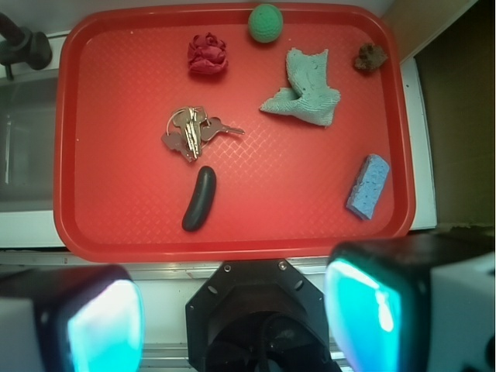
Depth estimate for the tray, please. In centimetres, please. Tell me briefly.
Close to 28.1 centimetres.
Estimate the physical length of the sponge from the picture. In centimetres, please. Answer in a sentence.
I'd put the sponge at 7.1 centimetres.
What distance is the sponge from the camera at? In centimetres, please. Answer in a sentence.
The sponge sits about 27.6 centimetres away.
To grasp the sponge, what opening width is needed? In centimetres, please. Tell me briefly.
Something like 3.0 centimetres.
